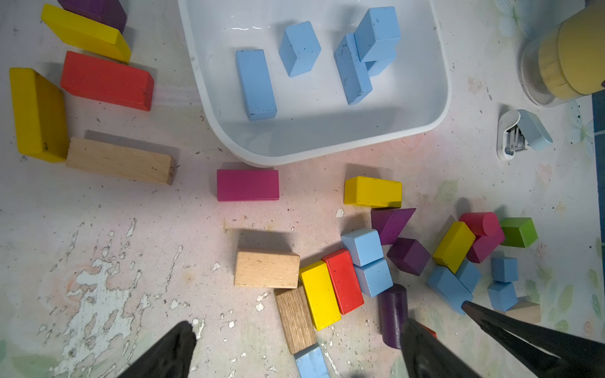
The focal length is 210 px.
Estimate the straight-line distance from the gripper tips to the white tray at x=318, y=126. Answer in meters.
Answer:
approximately 0.198 m
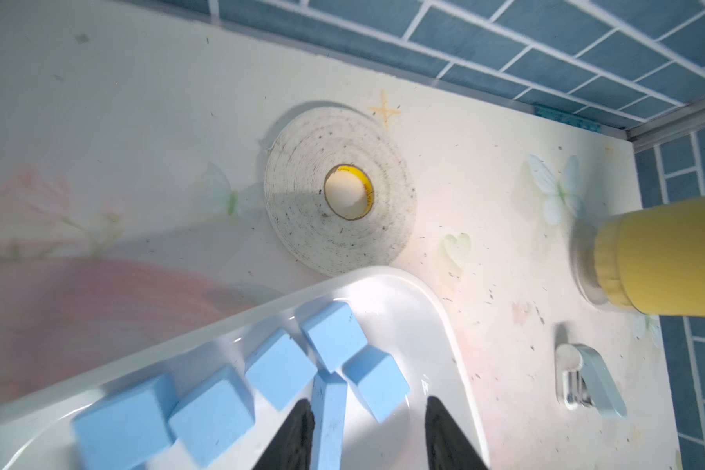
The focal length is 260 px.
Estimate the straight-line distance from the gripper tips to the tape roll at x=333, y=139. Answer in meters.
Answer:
approximately 0.175 m
